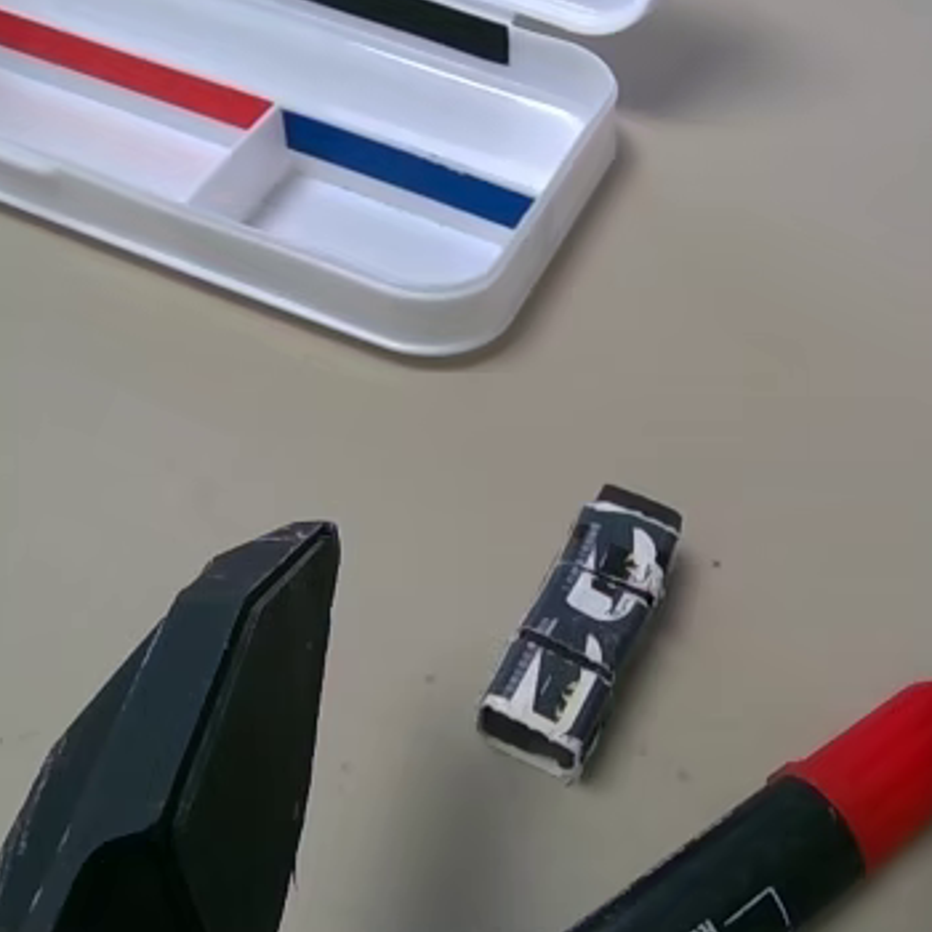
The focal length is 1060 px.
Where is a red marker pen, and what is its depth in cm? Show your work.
Location: (842, 808)
Endpoints: (744, 804), (822, 908)
Size in pixels = sqrt((822 - 744)^2 + (908 - 804)^2) = 130 px
True size ≈ 1.7 cm
Distance from the camera = focal length * true size / size in pixels = 1060 * 1.7 / 130 = 13.9 cm
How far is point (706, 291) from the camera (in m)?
0.22
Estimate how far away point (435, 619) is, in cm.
17.1
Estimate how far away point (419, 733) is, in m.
0.16
